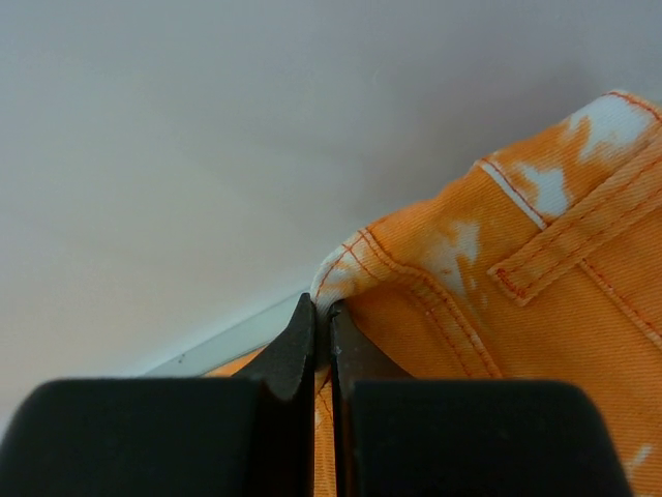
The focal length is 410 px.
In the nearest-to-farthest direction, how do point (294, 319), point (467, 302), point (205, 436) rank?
point (205, 436)
point (294, 319)
point (467, 302)

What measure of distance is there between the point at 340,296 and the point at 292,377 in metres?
0.061

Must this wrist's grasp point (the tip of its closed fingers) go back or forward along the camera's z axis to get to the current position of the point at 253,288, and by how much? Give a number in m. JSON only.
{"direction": "forward", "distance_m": 0.091}

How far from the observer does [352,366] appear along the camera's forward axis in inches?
3.33

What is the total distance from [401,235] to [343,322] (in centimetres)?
3.8

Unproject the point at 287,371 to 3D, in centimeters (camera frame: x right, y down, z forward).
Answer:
(-0.9, 2.5, 8.2)

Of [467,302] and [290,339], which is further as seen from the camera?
[467,302]

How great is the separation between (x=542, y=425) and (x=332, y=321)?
88mm

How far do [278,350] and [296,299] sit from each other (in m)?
0.147

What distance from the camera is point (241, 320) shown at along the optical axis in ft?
0.864

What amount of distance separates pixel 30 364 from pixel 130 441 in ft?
1.049

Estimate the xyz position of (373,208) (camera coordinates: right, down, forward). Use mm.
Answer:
(22, -20, 199)

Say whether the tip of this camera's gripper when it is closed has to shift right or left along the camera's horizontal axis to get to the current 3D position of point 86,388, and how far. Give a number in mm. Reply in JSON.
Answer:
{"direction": "left", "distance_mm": 19}

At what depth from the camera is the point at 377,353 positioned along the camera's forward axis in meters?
0.093

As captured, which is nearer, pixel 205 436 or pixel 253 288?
pixel 205 436

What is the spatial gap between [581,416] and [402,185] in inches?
6.48

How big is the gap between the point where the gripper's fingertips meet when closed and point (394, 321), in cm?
2.7

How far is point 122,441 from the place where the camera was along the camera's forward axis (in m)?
0.031

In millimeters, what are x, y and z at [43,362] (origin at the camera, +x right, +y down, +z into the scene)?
(-199, 79, 278)

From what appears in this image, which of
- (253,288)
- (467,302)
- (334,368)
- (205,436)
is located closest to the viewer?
(205,436)

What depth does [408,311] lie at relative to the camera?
152 mm

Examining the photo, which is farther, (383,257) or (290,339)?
(383,257)

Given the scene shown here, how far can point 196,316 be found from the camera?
25.6 cm

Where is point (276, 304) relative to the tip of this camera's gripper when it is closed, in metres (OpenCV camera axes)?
(-0.030, 0.013, 0.101)

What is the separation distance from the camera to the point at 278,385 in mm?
73

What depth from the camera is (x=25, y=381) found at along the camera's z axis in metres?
0.296

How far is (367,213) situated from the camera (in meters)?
0.201
